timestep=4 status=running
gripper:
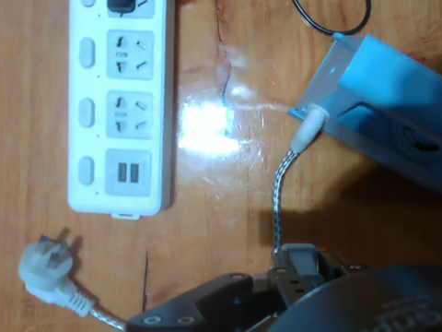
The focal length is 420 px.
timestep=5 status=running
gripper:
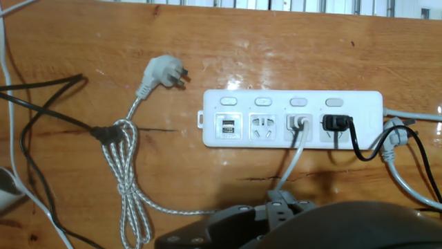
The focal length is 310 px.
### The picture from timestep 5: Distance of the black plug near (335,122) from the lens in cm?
around 34.9 cm

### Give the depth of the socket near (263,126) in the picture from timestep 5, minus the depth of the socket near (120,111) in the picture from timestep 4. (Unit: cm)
7.4 cm

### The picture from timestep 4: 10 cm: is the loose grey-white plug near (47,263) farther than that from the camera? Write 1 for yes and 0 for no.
1

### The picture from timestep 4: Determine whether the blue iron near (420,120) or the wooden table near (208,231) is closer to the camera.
the blue iron

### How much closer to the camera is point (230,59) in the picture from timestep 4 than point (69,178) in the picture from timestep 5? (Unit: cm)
9.1 cm

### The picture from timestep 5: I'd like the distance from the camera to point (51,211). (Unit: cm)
around 40.6 cm

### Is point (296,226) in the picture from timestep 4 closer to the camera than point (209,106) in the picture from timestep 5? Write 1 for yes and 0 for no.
1

